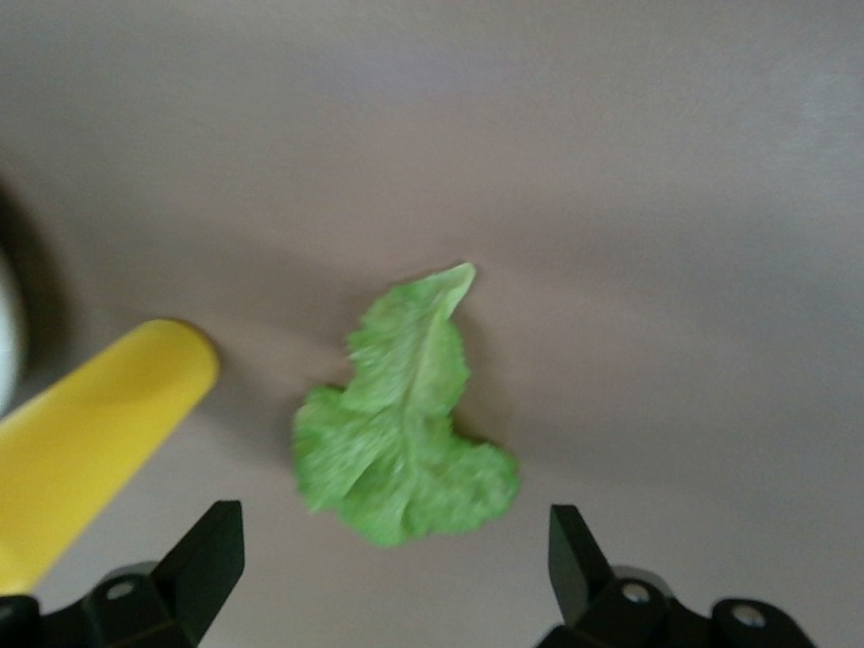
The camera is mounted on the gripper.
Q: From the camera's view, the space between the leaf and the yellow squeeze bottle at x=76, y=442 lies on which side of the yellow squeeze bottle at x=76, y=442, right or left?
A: right
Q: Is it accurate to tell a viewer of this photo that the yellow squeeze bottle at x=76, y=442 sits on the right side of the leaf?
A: no
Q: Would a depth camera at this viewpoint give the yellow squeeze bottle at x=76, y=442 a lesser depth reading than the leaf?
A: yes
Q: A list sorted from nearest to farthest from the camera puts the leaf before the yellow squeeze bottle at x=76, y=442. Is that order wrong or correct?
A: wrong
